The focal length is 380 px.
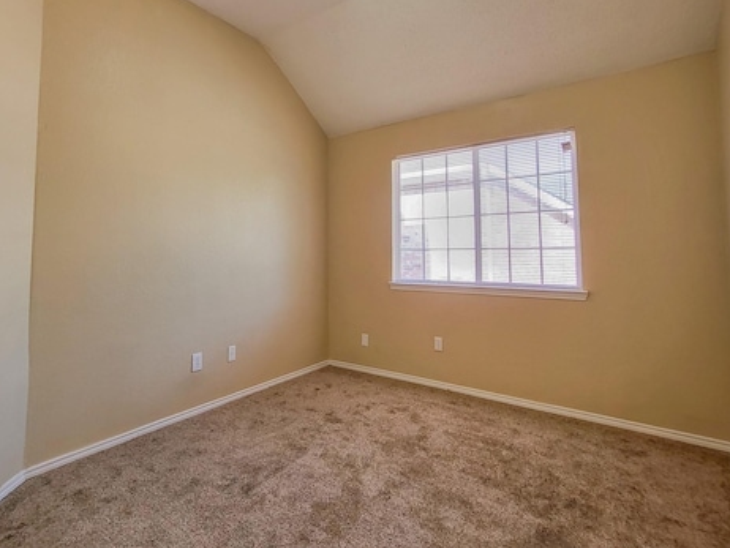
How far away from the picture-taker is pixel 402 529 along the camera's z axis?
1679 millimetres

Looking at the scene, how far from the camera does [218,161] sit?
8.88 feet

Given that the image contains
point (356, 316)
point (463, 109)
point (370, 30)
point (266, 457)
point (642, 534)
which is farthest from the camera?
point (356, 316)

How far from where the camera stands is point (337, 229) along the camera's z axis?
12.6 ft

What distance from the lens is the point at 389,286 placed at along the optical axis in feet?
11.7

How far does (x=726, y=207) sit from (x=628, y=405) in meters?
1.35

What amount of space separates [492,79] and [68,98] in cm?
281

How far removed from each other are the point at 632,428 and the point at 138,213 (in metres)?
3.44

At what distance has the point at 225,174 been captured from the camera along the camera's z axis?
9.08 ft

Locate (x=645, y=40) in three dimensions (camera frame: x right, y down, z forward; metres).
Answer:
(1.75, -1.49, 2.33)

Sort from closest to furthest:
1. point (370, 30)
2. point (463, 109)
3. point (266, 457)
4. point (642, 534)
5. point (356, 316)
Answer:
point (642, 534), point (266, 457), point (370, 30), point (463, 109), point (356, 316)

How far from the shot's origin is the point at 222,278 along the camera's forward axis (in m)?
2.80

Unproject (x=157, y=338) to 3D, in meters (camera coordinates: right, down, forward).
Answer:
(-1.36, 0.40, 2.41)

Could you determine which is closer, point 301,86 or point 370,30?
point 370,30

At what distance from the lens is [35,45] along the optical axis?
5.53 feet

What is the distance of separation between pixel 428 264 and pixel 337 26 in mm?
2100

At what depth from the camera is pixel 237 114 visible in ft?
9.26

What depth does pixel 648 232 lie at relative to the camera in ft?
8.35

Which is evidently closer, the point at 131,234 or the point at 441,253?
the point at 131,234

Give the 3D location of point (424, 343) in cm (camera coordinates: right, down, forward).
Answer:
(50, 57, 341)

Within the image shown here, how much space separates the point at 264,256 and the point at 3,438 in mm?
1893

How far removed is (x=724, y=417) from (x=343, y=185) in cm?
318

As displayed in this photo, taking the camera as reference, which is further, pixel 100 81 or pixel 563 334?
pixel 563 334
